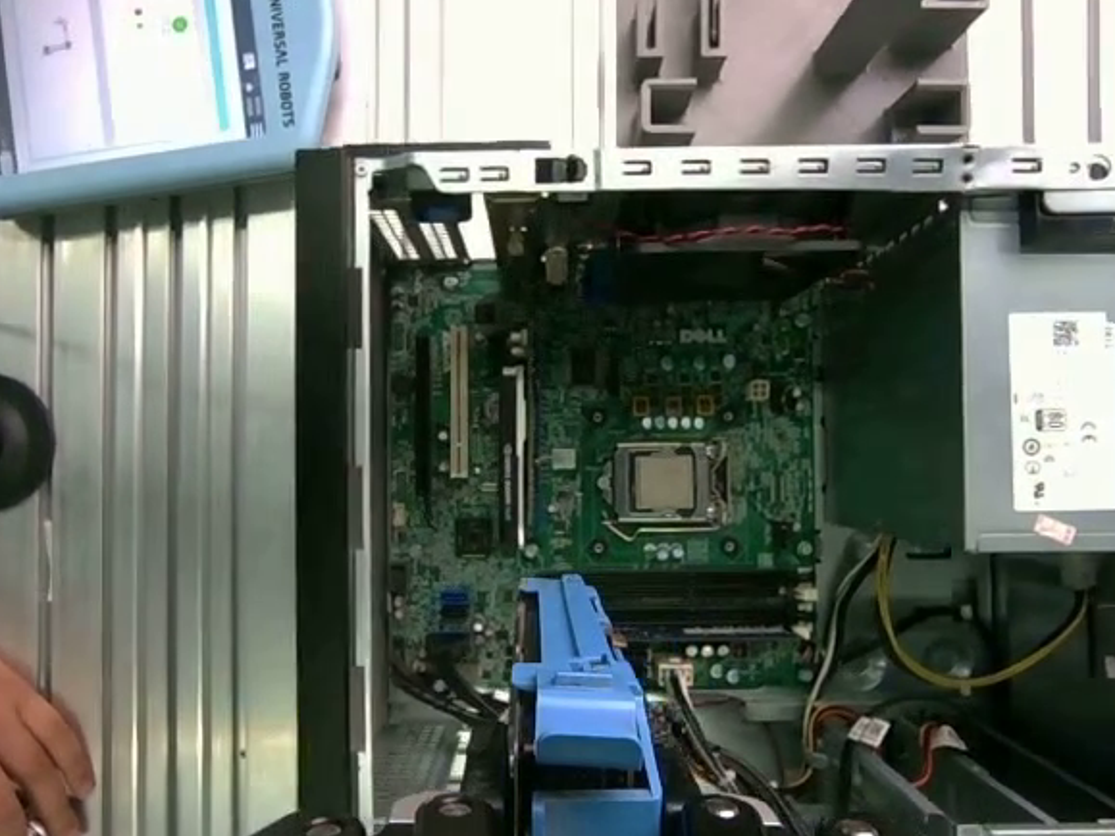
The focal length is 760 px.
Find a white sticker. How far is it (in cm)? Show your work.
Pixel: (1063, 359)
Endpoints: (1063, 312), (1069, 508)
Apparent size = √((1069 − 1063)² + (508 − 312)²) = 196 px
Physical size ≈ 7.7 cm
Distance from the camera = focal length × physical size / apparent size = 760 × 7.7 / 196 = 29.9 cm
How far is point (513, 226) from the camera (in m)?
0.369
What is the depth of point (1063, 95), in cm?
45.3
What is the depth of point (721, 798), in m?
0.115
